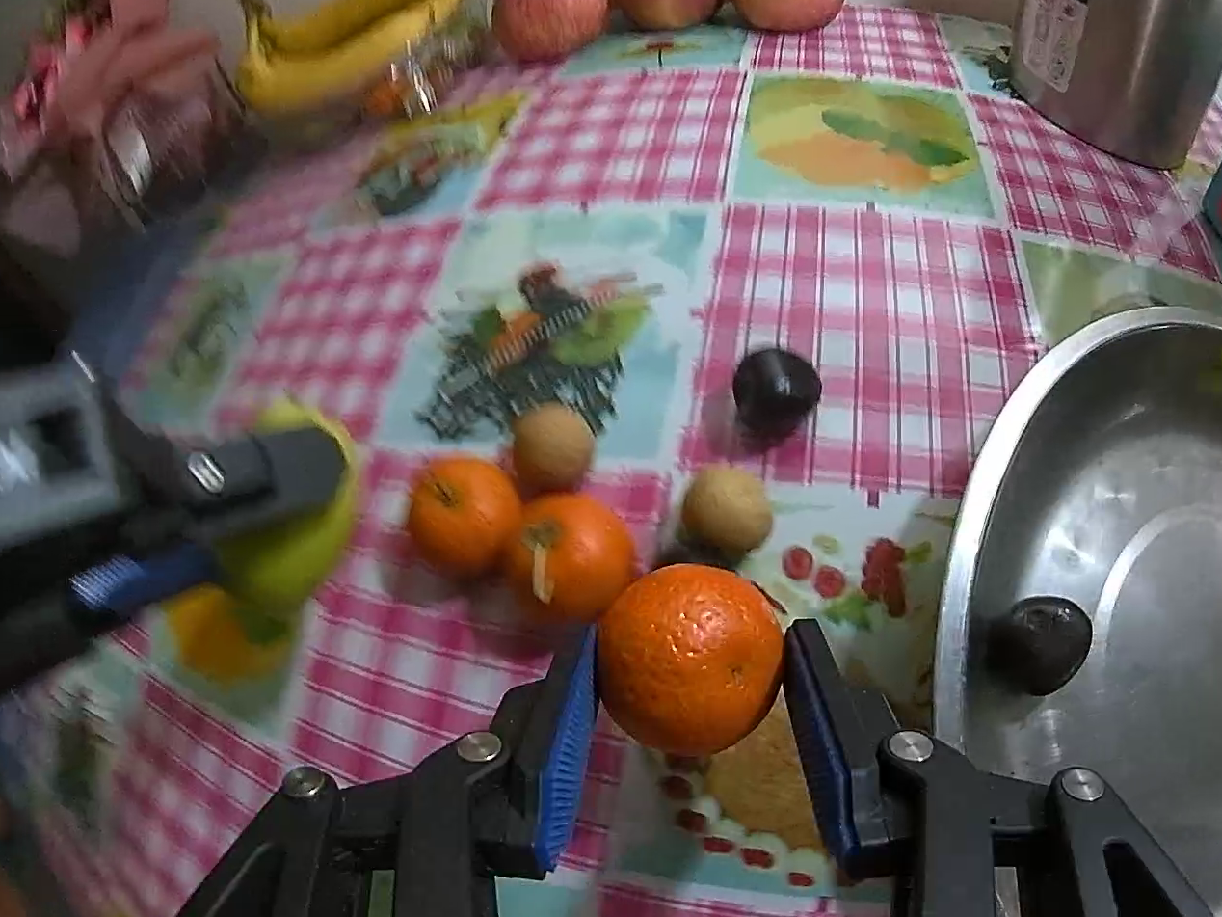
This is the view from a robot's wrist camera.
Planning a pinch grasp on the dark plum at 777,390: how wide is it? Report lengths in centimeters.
about 2.8 centimeters
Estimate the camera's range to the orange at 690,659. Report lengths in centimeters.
about 10.4 centimeters
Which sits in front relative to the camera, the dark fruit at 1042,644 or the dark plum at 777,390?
the dark fruit
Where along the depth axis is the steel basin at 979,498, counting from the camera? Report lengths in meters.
about 0.134 meters
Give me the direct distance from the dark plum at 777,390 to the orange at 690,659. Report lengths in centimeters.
about 9.1 centimeters
